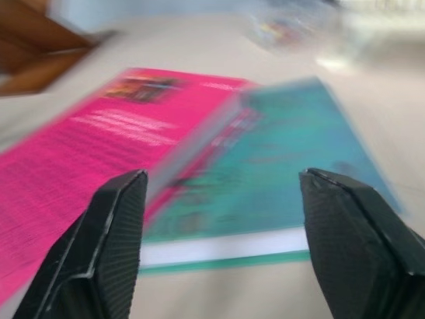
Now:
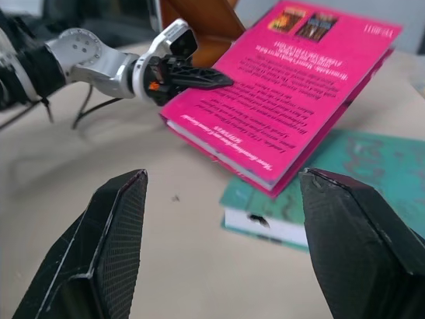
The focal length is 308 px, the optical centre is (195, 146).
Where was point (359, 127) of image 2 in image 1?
hidden
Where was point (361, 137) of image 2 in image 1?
hidden
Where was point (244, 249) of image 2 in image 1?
hidden
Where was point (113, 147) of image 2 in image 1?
out of view
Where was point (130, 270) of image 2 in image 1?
on the gripper
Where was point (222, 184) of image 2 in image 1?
hidden
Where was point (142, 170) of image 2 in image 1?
on the gripper
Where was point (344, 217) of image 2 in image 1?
on the gripper
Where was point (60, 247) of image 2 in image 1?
on the gripper
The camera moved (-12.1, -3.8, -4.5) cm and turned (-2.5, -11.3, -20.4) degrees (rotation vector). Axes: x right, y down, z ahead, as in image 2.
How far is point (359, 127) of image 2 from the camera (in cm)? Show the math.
In image 1: hidden, so can't triangulate
Depth ≈ 42.5 cm
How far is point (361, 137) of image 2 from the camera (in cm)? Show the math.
In image 1: hidden, so can't triangulate
Depth ≈ 35.4 cm
